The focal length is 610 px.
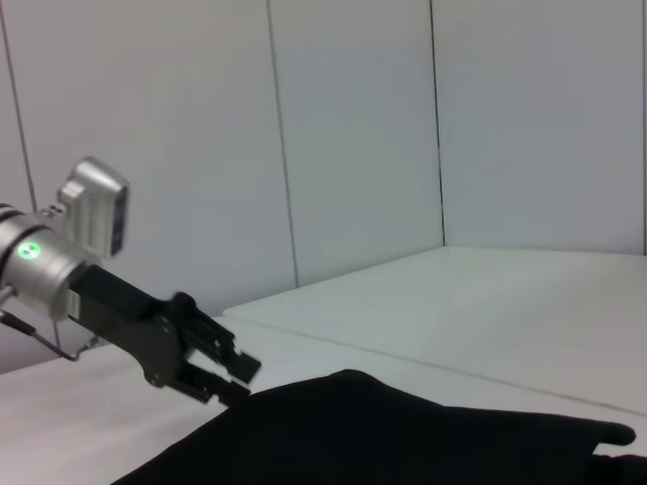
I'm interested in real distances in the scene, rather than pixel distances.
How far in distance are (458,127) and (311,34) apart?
1.192 ft

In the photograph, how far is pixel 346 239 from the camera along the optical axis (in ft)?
3.81

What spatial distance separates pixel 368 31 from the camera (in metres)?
1.16

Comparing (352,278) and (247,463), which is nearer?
(247,463)

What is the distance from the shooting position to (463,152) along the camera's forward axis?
1.26 meters

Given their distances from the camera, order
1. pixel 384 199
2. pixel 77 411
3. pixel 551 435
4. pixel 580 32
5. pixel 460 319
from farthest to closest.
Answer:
pixel 384 199
pixel 580 32
pixel 460 319
pixel 77 411
pixel 551 435

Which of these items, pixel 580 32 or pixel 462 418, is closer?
pixel 462 418

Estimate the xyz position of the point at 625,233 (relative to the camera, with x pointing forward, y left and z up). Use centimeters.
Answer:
(105.8, -50.6, 1.8)

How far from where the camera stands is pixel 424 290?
3.188 ft

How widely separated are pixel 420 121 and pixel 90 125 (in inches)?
25.89

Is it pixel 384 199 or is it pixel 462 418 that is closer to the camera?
pixel 462 418

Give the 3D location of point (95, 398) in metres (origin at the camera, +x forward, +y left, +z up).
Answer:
(0.639, 0.242, -0.160)

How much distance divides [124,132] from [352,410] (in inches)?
22.48

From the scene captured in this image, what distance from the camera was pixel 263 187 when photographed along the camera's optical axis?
104.3cm

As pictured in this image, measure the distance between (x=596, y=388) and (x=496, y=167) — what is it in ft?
2.40

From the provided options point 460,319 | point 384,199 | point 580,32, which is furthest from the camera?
point 384,199

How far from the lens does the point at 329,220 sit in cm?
113.4

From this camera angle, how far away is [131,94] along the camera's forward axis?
2.958 feet

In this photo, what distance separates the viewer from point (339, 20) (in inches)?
44.08

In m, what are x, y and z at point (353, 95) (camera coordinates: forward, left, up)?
(1.149, -0.045, 0.279)

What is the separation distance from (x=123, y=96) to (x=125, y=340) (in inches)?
20.28

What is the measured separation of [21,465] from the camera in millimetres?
504

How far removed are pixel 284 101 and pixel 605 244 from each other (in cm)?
61.4
